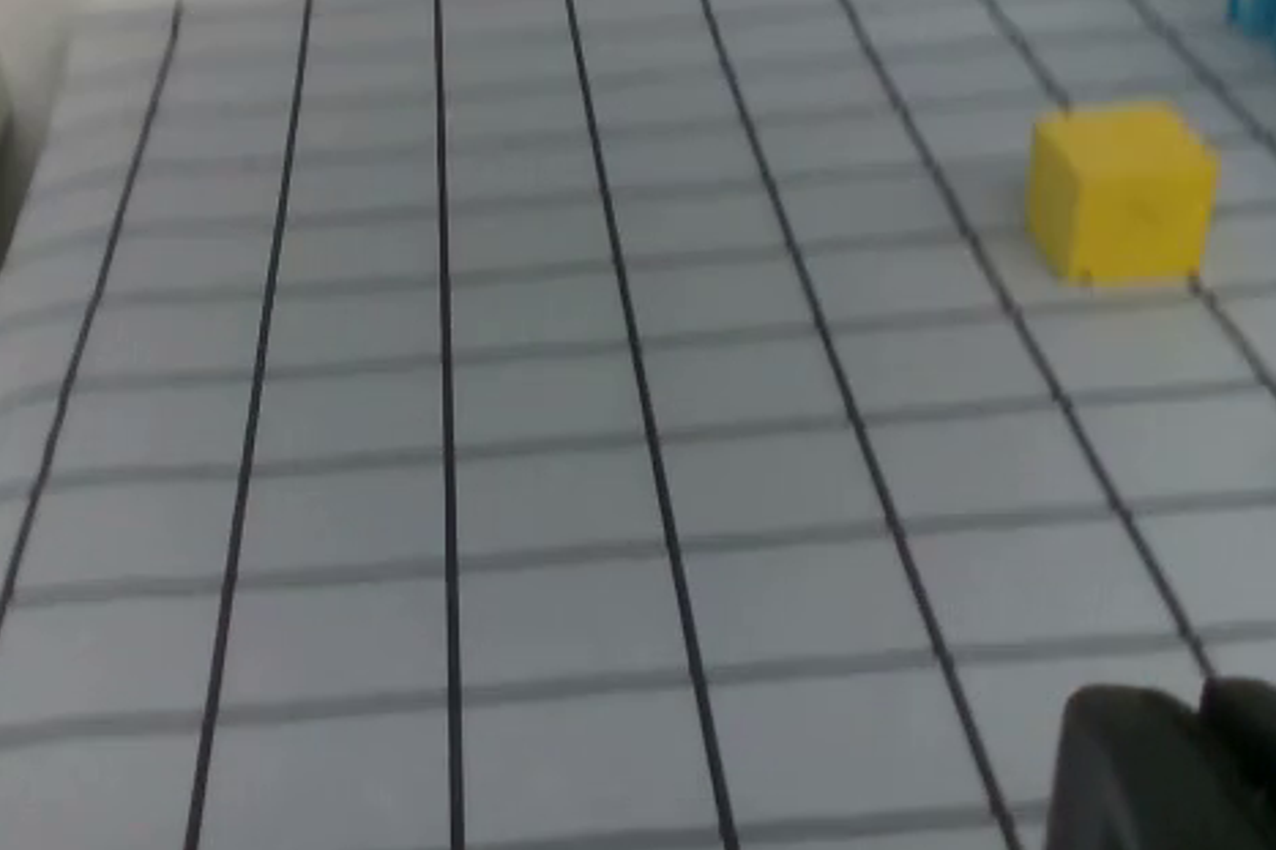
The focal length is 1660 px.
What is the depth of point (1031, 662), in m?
0.331
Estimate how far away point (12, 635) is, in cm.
35.3
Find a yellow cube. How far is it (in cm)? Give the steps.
Pixel: (1124, 192)
Opposite edges: (1025, 194), (1214, 194)
Size in the image = 1214 − 1025 = 189 px
Actual size ≈ 4.9 cm
Depth = focal length × actual size ÷ size in the image = 1660 × 4.9 ÷ 189 = 43.0 cm
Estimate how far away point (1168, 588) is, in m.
0.346
